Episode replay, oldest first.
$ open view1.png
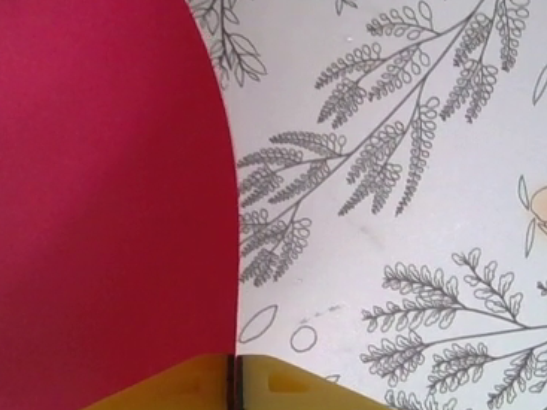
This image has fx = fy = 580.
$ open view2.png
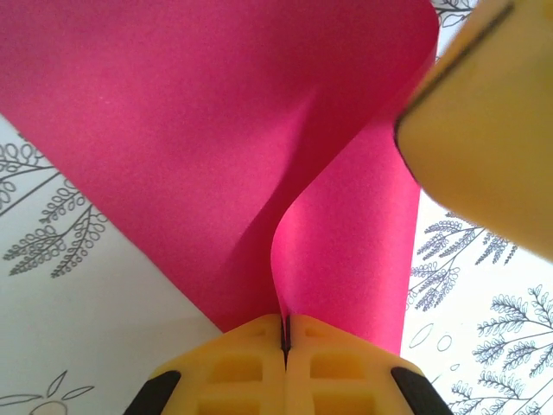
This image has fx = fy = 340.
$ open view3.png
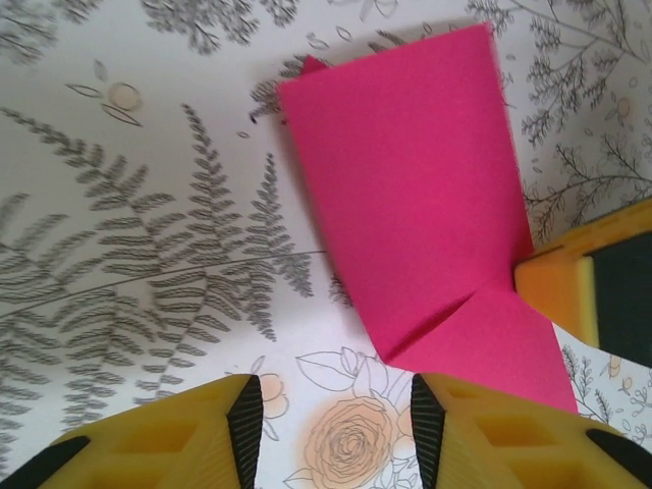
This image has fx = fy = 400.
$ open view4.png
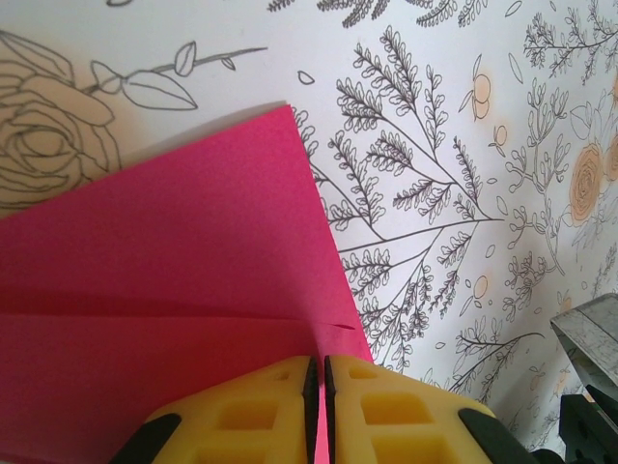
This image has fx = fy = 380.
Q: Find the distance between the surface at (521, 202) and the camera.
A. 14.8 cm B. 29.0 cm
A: A. 14.8 cm
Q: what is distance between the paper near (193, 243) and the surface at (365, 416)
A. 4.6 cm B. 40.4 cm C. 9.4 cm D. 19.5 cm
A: A. 4.6 cm
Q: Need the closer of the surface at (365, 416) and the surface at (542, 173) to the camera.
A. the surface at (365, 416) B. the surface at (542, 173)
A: A. the surface at (365, 416)
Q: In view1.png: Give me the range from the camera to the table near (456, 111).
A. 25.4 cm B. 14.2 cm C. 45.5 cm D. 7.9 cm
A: B. 14.2 cm
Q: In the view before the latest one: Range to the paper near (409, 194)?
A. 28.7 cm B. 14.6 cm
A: B. 14.6 cm
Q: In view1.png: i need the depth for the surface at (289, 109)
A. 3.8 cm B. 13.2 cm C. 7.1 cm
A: B. 13.2 cm
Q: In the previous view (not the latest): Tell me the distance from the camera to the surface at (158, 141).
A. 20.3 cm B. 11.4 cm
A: B. 11.4 cm
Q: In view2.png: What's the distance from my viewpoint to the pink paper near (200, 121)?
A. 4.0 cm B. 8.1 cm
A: B. 8.1 cm
